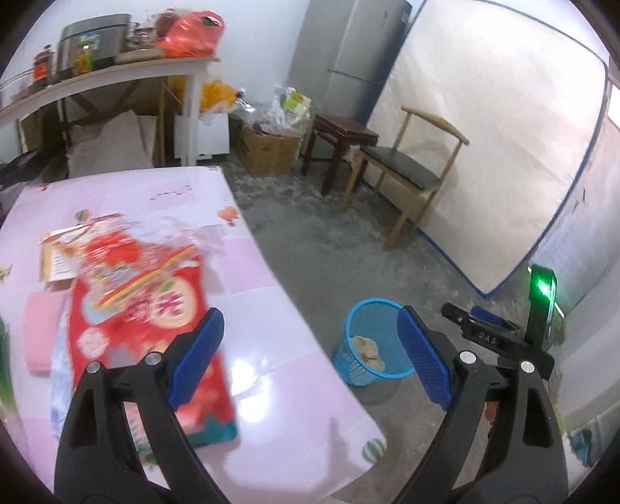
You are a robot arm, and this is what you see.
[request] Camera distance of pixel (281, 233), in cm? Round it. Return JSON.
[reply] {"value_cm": 111}
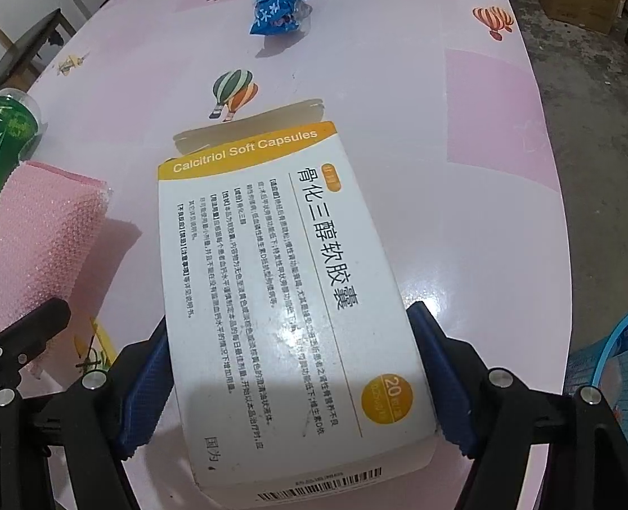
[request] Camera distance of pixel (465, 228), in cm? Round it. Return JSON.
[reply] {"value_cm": 15}
